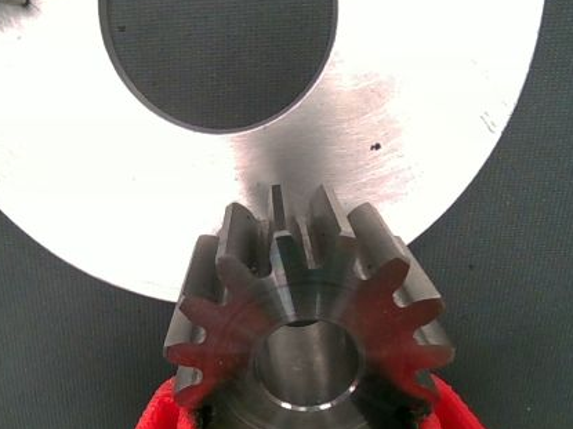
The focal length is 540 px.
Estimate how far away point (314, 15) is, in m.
0.12
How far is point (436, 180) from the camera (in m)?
0.12
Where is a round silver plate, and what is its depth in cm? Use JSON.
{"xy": [116, 185], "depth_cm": 12.4}
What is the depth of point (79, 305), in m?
0.14
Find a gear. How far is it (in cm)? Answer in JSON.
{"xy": [300, 308], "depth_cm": 7.4}
